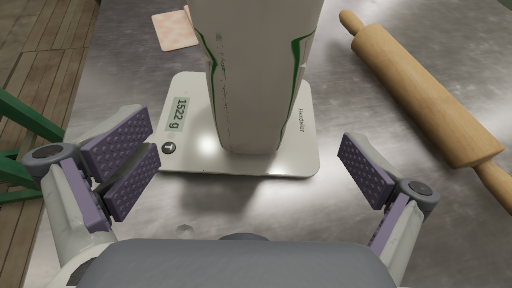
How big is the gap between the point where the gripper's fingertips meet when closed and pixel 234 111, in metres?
0.055

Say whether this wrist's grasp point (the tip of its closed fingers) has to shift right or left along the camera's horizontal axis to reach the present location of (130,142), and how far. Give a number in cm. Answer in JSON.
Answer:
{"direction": "left", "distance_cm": 6.0}

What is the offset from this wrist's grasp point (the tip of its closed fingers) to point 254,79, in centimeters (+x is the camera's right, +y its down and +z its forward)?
(0.4, -4.5, 1.6)

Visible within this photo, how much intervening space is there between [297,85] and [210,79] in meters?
0.068

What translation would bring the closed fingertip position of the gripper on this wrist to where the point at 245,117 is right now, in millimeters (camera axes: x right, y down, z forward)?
(-5, -22, 53)

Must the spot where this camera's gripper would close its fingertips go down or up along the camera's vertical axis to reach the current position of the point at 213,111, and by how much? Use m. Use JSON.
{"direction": "up", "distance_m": 0.028}

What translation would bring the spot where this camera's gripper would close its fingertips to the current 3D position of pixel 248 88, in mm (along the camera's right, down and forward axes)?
(-1, -40, 22)

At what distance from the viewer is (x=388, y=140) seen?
0.303 m

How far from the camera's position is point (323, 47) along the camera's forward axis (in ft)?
1.310

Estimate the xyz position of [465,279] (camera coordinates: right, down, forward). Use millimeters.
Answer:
(230, 149, 222)

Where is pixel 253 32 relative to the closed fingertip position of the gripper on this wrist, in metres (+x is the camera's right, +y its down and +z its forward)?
(0.003, -0.064, -0.013)

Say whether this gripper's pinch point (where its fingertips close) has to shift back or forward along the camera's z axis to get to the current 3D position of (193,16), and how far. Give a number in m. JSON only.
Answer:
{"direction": "back", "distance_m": 0.020}

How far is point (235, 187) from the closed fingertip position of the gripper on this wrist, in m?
0.140

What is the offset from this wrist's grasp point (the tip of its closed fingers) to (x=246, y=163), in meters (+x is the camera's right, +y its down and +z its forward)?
(-0.007, 0.027, 0.123)

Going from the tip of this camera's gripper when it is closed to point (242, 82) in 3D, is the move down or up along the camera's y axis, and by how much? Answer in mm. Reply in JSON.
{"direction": "up", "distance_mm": 43}

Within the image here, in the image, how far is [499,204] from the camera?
265 mm

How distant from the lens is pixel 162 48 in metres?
0.372

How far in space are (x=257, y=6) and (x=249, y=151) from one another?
6.37 inches

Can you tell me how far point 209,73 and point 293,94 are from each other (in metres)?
0.068

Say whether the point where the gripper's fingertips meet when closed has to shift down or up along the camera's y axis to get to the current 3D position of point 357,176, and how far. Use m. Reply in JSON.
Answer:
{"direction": "down", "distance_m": 0.020}
